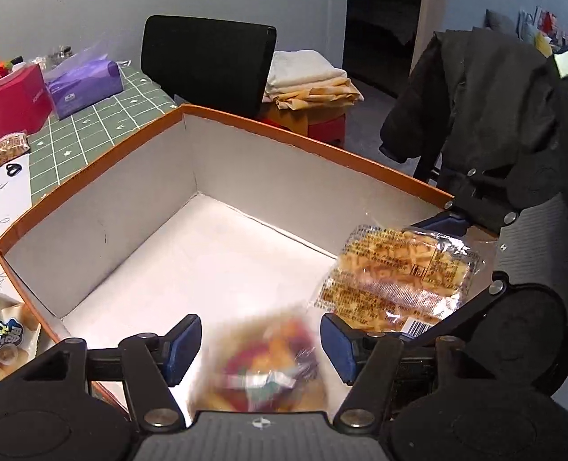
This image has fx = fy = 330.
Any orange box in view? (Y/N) Y
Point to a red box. column 15, row 100
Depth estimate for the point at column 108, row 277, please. 11.1 in
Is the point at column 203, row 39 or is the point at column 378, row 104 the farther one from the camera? the point at column 378, row 104
